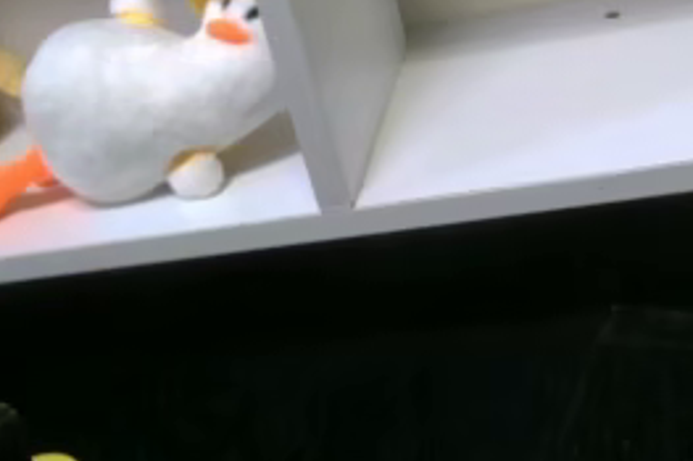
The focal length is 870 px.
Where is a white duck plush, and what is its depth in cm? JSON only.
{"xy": [146, 98], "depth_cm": 33.4}
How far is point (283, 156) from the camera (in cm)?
36.4
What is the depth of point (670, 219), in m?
0.419
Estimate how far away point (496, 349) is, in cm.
36.6
